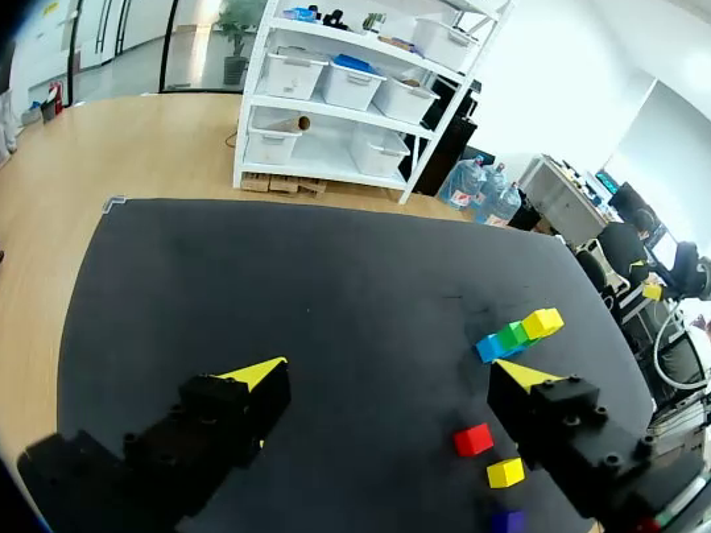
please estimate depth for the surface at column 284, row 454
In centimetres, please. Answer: 20.6 centimetres
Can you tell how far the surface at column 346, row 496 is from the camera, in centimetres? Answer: 19.2 centimetres
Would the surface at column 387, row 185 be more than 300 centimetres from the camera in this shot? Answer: No
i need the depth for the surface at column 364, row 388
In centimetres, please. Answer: 27.5 centimetres
